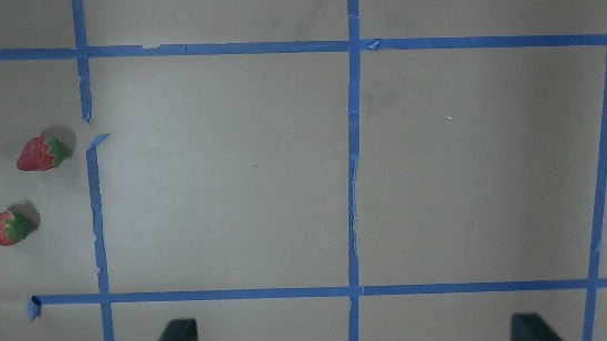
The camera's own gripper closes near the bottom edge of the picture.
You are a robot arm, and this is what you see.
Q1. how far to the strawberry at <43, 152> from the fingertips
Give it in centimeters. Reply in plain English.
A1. About 38 centimetres from the strawberry at <43, 152>.

